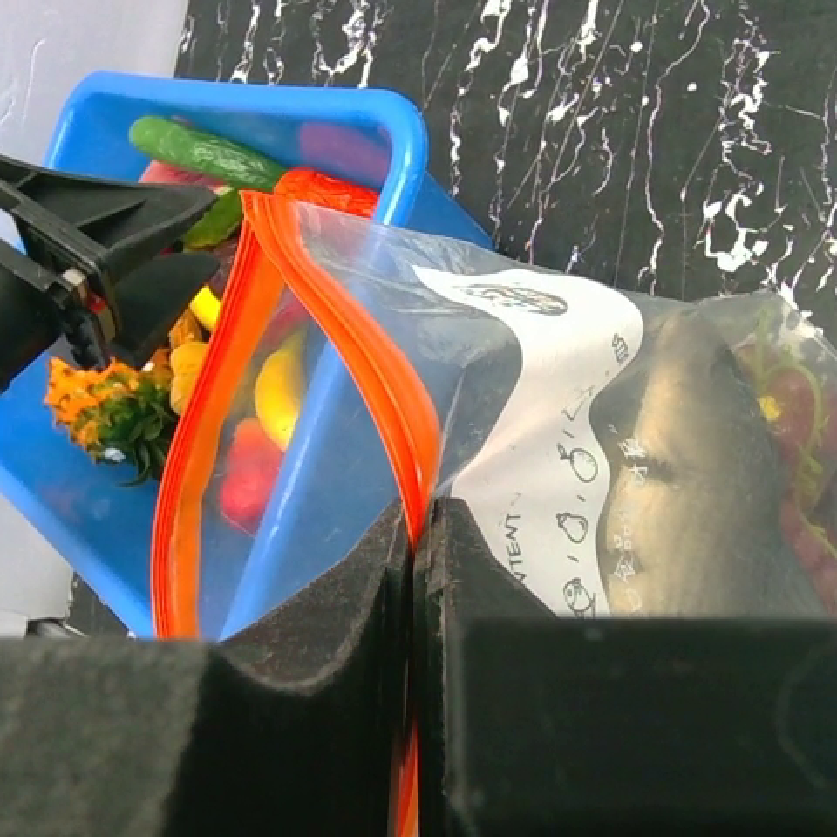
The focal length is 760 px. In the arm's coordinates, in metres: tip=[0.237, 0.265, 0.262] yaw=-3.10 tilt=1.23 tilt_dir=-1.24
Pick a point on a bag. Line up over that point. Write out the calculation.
Bag: pixel (571, 414)
Going straight down, the gripper lands at: (778, 566)
Gap right in the picture ≈ 0.015 m (as if seen from straight overhead; perspective puts the point's pixel left of the landing spot)
Gap up in the picture ≈ 0.025 m
Picture right, in the arm's axes = (cos(yaw), sin(yaw)) = (cos(-3.10), sin(-3.10)) = (-0.999, -0.042)
Picture up, in the arm's axes = (-sin(yaw), cos(yaw)) = (0.042, -0.999)
Move = gap right × picture right + gap up × picture up = 0.015 × (-0.999, -0.042) + 0.025 × (0.042, -0.999) = (-0.014, -0.026) m
Target = tip + move = (0.237, 0.265) + (-0.014, -0.026) = (0.223, 0.239) m
Distance to move = √((-0.014)² + (-0.026)²) = 0.030 m
Lined up before the move (within 0.02 m)? 0.030 ≥ 0.02, so no
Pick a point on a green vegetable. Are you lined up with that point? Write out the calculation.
Green vegetable: pixel (190, 149)
Going straight down, the gripper lands at: (778, 566)
Gap right in the picture ≈ -0.312 m
Gap up in the picture ≈ 0.282 m
Picture right, in the arm's axes = (cos(yaw), sin(yaw)) = (cos(-3.10), sin(-3.10)) = (-0.999, -0.042)
Picture up, in the arm's axes = (-sin(yaw), cos(yaw)) = (0.042, -0.999)
Move = gap right × picture right + gap up × picture up = -0.312 × (-0.999, -0.042) + 0.282 × (0.042, -0.999) = (0.324, -0.269) m
Target = tip + move = (0.237, 0.265) + (0.324, -0.269) = (0.561, -0.004) m
Distance to move = √(0.324² + (-0.269)²) = 0.421 m
Lined up (within 0.02 m)? 0.421 ≥ 0.02, so no
